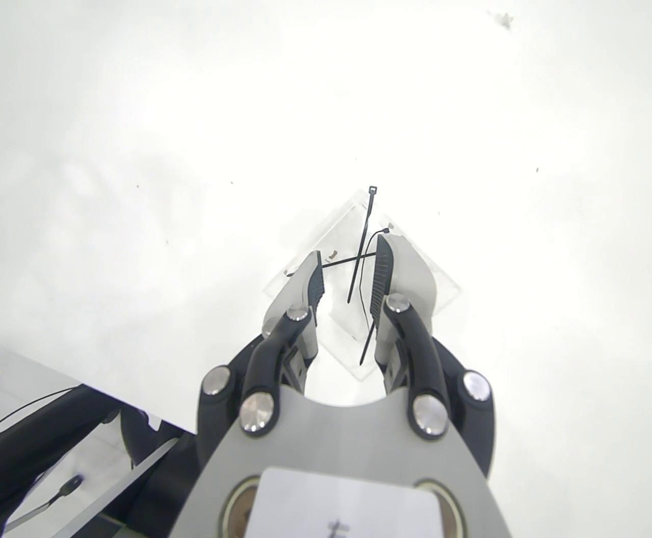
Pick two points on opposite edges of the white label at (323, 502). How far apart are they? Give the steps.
Real size ≈ 3.5 cm
Edges: (254, 502), (438, 502)
Apparent size = 438 - 254 = 184 px
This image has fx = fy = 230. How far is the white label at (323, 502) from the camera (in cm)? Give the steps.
Distance from the camera = focal length × real size / apparent size = 230 × 3.5 / 184 = 4.4 cm
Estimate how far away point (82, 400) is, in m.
0.630
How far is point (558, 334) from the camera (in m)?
0.184
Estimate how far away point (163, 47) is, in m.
0.171
